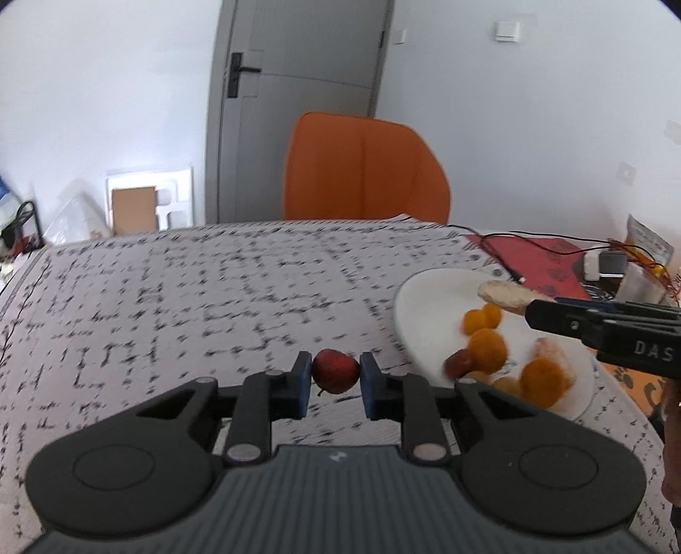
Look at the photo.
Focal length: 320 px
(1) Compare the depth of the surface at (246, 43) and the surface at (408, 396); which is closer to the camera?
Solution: surface at (408, 396)
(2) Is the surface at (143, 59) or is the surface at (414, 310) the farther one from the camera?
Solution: surface at (143, 59)
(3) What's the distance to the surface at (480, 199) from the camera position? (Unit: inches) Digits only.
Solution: 40.9
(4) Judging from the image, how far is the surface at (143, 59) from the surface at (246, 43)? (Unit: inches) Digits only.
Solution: 19.6
